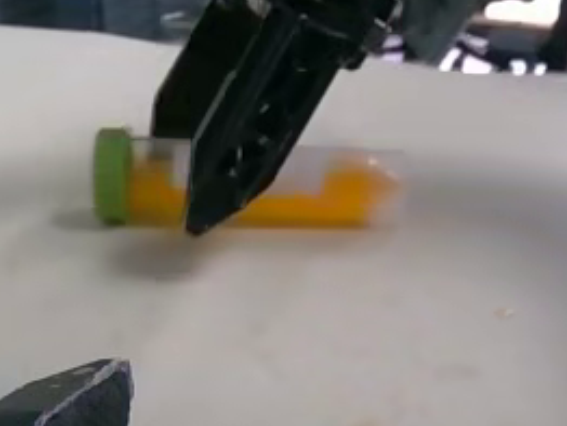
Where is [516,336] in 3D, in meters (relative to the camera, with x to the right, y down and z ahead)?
(0.073, 0.039, 0.261)

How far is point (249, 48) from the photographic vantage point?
27.0 cm

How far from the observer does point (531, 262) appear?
0.309 m

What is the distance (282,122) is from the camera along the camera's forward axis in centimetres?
27.5

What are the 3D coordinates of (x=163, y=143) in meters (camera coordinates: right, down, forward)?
(-0.045, -0.025, 0.324)

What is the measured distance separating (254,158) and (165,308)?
55mm

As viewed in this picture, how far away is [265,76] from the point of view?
267 mm

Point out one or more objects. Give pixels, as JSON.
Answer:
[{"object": "yellow tube", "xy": [271, 191]}]

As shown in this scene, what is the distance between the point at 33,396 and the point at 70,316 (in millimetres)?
186

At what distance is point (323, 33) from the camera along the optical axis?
27.5 cm

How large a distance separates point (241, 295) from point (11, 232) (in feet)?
0.311

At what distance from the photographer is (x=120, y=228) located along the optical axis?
1.057 ft

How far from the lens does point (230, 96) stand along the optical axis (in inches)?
10.55

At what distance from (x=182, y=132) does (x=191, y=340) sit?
105 millimetres

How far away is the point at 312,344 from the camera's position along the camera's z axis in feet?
0.828
